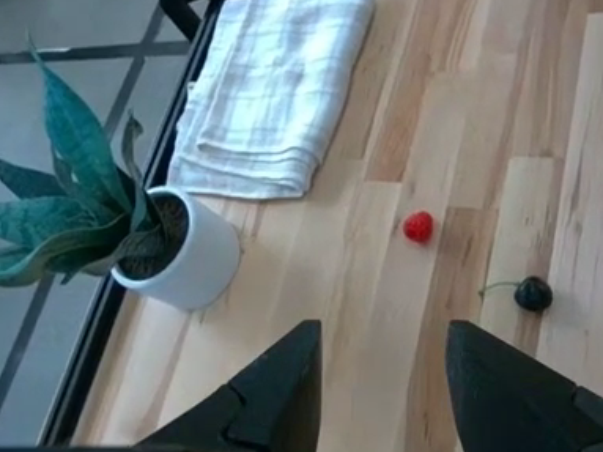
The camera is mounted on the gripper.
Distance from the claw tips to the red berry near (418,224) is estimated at 318mm.
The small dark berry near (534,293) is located 285mm from the end effector's fingertips.
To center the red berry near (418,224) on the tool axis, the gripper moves 47mm right and 62mm down.
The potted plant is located 342mm from the end effector's fingertips.
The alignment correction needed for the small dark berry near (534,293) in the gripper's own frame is 124mm right and 93mm down.
